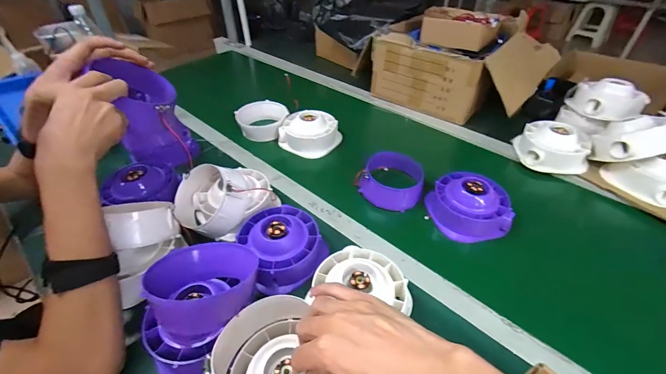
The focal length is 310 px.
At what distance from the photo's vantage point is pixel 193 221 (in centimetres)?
56.3

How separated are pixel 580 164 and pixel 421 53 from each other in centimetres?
44.0

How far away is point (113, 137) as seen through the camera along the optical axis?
0.39m

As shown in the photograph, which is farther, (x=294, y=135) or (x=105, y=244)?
(x=294, y=135)

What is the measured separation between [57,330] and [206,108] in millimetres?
1046

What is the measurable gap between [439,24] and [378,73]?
21.6 cm

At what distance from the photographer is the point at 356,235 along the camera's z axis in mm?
571

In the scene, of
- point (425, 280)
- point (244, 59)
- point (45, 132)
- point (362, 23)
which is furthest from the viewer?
point (244, 59)

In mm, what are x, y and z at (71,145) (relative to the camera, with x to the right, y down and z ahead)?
(-291, -46, 349)

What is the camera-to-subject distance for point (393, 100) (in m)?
0.91

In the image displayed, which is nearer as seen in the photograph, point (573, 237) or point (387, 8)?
point (573, 237)

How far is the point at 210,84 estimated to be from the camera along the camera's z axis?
1225mm

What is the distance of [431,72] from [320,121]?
31.6 cm

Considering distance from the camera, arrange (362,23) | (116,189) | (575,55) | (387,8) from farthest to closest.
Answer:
1. (575,55)
2. (387,8)
3. (362,23)
4. (116,189)

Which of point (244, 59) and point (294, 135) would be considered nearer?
point (294, 135)

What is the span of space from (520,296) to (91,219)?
33.26 inches

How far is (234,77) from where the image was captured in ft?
4.27

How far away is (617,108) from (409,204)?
0.58 metres

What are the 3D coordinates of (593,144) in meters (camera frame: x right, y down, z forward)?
(0.562, -0.092, 0.676)

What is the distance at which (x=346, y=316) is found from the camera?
0.26 m

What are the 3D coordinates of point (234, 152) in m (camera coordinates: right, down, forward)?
(-0.231, -0.081, 0.736)

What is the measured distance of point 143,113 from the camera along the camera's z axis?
0.59m

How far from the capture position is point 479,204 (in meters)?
0.57
